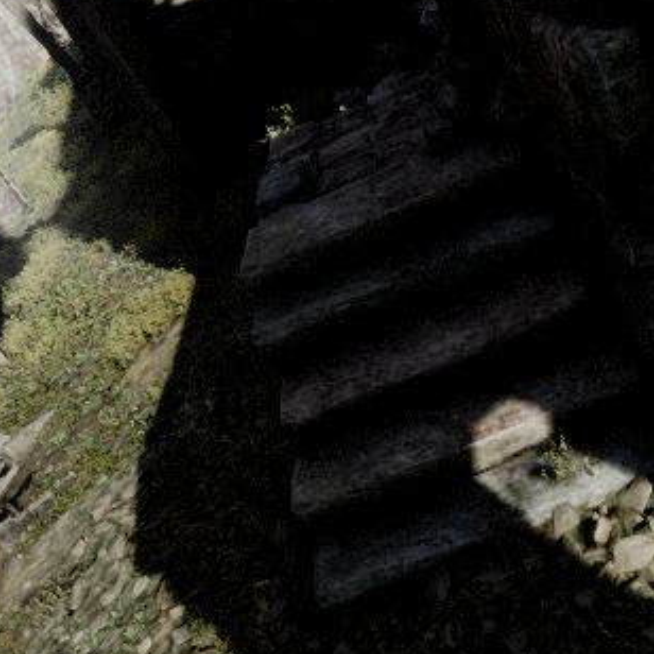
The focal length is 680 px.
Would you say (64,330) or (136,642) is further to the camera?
(64,330)

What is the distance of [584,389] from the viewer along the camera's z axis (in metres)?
3.93

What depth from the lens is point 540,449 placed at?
4105mm

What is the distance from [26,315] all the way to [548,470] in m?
9.79

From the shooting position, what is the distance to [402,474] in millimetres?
4192

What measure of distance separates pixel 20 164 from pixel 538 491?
20.9 metres

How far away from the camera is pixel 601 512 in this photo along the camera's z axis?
11.7ft

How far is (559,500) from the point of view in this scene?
3.73 metres

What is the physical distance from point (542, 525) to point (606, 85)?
2400 mm

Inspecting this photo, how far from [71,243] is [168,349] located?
6.30 meters

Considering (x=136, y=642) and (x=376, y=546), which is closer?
(x=376, y=546)

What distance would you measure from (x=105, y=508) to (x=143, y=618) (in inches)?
65.7

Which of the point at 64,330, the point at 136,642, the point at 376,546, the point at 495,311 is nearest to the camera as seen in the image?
the point at 376,546

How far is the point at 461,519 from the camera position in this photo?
4.00m

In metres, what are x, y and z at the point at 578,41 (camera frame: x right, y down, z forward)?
(0.99, -1.09, 2.65)

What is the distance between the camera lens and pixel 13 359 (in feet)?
37.3

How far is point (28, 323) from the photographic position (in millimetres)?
11498

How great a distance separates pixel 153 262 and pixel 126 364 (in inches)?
95.0

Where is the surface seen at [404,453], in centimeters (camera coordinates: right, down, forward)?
(51, 82, 425)

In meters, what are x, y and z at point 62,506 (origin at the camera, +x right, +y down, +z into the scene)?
(-2.48, 1.78, 6.98)

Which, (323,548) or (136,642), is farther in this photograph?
(136,642)

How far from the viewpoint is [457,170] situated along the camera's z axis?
4956 mm

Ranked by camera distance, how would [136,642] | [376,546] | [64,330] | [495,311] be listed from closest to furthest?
[376,546] < [495,311] < [136,642] < [64,330]
